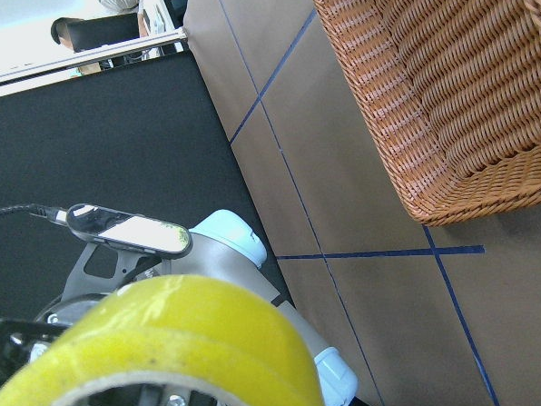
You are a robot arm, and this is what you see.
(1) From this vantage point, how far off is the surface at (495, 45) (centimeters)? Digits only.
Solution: 38.5
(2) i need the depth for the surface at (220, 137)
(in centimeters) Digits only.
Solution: 136.3
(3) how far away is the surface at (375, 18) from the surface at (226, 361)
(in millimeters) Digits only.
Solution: 501
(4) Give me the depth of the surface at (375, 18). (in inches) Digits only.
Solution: 20.0
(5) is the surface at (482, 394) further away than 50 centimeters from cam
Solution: Yes.
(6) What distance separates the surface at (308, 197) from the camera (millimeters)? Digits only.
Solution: 937
